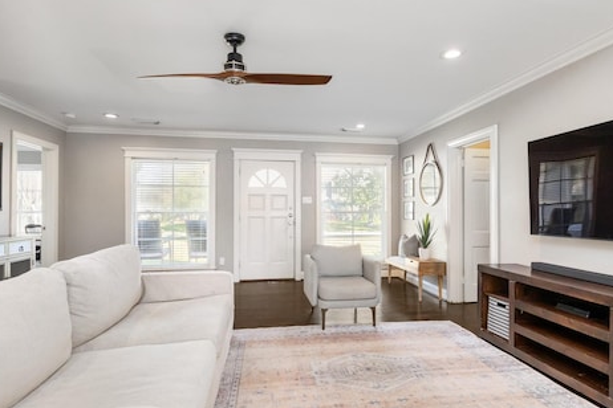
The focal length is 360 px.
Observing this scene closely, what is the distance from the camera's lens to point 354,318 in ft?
12.5

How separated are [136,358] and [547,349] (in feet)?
9.37

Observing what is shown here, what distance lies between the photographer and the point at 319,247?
3981 mm

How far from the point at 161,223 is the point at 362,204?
3.28 metres

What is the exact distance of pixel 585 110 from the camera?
263 cm

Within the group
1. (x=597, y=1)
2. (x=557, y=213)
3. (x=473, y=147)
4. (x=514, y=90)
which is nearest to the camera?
(x=597, y=1)

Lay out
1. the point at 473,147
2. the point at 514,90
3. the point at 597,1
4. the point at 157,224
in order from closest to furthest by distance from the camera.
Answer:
the point at 597,1, the point at 514,90, the point at 473,147, the point at 157,224

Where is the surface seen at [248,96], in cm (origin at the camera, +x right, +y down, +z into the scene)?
(-61, -116, 396)

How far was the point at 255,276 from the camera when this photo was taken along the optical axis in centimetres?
595

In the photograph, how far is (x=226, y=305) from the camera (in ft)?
8.86

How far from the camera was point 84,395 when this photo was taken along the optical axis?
1.41m

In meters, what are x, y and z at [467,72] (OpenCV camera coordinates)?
(1.46, -1.19, 3.25)

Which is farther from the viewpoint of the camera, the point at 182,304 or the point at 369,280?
the point at 369,280

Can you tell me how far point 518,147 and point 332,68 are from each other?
73.6 inches

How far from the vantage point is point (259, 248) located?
5.97 m

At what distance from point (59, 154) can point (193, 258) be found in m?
2.40

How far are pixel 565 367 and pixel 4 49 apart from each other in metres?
4.78

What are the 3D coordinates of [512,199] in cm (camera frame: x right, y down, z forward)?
(197, -4, 340)

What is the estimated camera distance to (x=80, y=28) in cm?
257

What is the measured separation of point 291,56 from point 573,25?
198 cm

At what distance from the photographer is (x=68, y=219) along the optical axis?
5547 mm

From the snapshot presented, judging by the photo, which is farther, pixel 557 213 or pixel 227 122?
pixel 227 122
